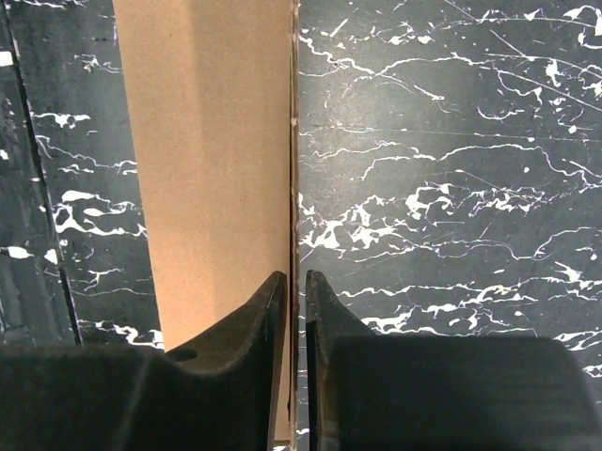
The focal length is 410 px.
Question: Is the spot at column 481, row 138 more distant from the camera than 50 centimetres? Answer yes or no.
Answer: No.

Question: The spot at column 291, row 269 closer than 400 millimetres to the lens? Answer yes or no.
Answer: Yes.

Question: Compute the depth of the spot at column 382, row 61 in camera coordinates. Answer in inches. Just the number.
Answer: 12.4

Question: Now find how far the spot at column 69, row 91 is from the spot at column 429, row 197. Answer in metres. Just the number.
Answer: 0.306

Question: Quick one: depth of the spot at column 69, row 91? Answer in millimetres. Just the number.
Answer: 319

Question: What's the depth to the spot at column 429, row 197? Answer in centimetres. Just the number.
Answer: 36.0

